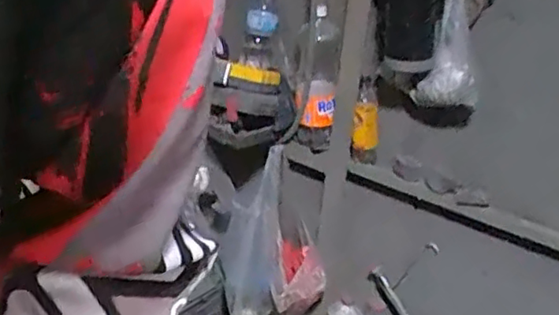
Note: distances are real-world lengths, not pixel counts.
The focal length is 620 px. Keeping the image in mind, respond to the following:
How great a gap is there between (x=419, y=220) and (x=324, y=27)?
457 mm

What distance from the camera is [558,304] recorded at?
3.935 feet

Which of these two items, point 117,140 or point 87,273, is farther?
point 87,273

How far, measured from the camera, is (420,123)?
1181 millimetres

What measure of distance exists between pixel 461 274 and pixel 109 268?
3.704 ft

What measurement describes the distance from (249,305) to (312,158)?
357 millimetres

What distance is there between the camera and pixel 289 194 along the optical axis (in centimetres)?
137.8

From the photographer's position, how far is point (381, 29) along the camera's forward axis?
45.45 inches

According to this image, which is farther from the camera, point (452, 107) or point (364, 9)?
point (364, 9)

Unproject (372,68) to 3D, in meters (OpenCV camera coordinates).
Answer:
(0.179, -0.171, 1.197)

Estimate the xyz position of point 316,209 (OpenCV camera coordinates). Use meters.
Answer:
(0.080, 0.113, 1.350)

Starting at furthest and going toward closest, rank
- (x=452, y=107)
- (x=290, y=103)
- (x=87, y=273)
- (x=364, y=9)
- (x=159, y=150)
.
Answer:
(x=290, y=103) → (x=364, y=9) → (x=452, y=107) → (x=87, y=273) → (x=159, y=150)

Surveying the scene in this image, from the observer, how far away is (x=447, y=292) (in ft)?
4.297

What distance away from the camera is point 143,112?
249 millimetres

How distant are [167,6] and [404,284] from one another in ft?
3.950

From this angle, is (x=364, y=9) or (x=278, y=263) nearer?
(x=364, y=9)

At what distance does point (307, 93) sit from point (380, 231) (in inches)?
13.90

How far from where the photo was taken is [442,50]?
1.096 meters

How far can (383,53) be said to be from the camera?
3.806 feet

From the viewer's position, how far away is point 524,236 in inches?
48.56

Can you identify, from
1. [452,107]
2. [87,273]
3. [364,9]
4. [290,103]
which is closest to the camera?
[87,273]

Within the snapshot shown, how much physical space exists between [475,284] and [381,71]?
48.4 centimetres

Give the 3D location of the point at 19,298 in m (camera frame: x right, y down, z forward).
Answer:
(-0.118, 0.064, 0.279)
